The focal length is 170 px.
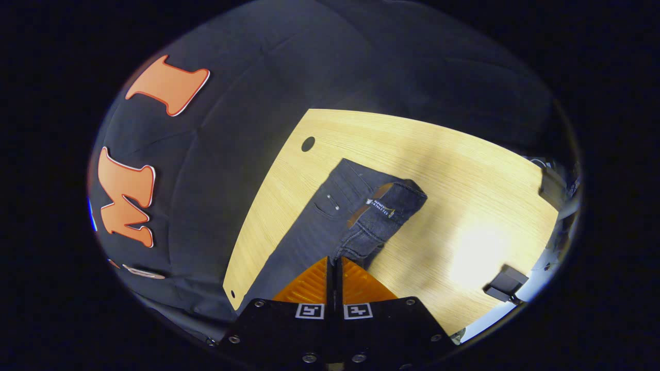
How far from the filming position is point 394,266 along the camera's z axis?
0.22 meters

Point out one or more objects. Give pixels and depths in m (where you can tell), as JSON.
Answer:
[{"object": "wooden desk", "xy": [464, 170], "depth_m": 0.195}, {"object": "waist", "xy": [392, 203]}]

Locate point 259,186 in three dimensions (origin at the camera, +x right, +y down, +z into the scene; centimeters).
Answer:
(-27.6, -1.4, 59.6)

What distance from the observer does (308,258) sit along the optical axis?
0.34 metres

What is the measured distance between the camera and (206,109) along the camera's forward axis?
30.2 cm

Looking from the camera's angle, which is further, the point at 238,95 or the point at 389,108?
the point at 389,108

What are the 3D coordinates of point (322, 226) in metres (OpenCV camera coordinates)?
(-0.019, 0.088, 0.343)

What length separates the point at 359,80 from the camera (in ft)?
1.54

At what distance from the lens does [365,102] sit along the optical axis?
0.55 metres

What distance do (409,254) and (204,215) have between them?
2.032ft

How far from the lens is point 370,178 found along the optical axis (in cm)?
30.2

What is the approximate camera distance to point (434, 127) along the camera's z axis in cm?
24.3

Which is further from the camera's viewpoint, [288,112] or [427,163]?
[288,112]

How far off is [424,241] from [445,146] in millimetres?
182

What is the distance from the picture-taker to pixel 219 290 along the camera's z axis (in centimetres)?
59.8

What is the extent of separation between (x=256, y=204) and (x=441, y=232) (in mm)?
585

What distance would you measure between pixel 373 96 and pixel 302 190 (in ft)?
1.61

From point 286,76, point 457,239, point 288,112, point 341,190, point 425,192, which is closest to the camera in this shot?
point 457,239
